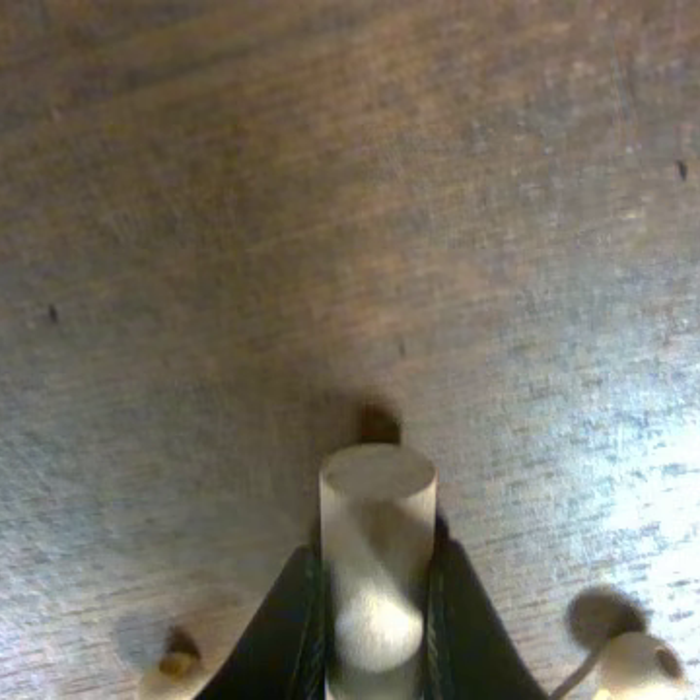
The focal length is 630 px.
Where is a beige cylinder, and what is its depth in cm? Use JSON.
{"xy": [376, 479], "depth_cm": 8.0}
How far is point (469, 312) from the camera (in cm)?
8.4
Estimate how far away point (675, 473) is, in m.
0.092
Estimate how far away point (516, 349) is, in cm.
8.6
